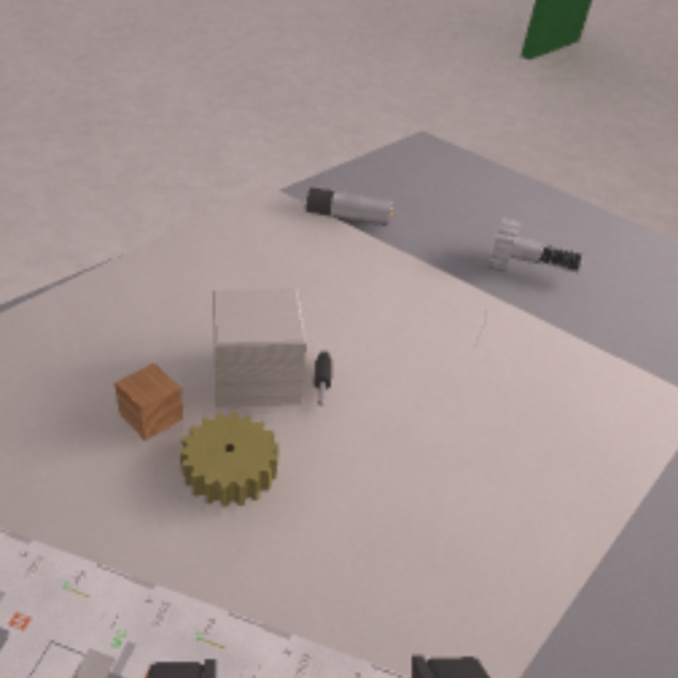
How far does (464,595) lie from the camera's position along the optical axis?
1.086 feet

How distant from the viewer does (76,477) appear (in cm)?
35.5

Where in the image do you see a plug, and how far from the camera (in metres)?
[321,375], 0.422 metres

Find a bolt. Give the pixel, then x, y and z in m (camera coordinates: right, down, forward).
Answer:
[528,251], at (0.136, -0.063, 0.532)

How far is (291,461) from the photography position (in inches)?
15.01

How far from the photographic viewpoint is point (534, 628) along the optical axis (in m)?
0.32

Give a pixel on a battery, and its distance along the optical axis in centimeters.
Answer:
(351,205), 57.2 centimeters

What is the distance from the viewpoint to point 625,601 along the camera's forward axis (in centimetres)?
34.1

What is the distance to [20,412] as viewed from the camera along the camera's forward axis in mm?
385

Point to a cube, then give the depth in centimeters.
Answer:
(259,348), 37.9 centimeters

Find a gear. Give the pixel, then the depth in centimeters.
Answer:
(230,458), 35.6 centimeters

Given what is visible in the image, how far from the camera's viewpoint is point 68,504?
1.121 ft
